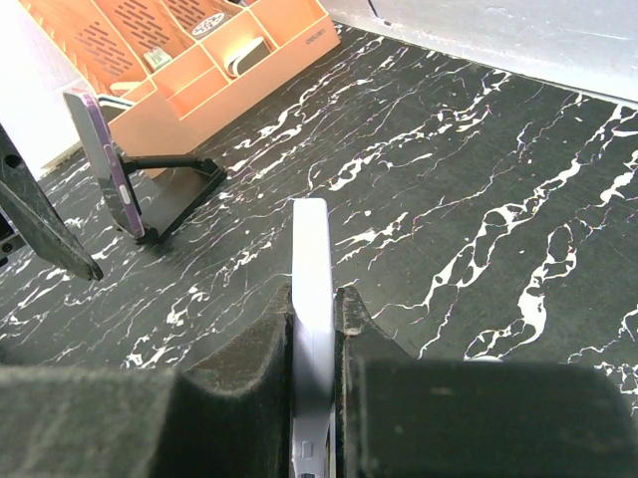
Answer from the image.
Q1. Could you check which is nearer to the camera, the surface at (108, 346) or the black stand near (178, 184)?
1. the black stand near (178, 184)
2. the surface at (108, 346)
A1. 2. the surface at (108, 346)

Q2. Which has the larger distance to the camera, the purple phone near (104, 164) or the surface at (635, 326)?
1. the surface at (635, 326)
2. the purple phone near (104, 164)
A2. 2. the purple phone near (104, 164)

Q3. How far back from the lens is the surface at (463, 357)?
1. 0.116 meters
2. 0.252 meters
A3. 2. 0.252 meters

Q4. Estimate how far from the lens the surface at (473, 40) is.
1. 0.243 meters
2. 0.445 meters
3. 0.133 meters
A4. 2. 0.445 meters

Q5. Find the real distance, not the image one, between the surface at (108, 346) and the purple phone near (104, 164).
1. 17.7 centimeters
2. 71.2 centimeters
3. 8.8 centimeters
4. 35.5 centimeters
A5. 1. 17.7 centimeters

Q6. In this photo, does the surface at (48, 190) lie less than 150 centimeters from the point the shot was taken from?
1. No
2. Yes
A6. 2. Yes

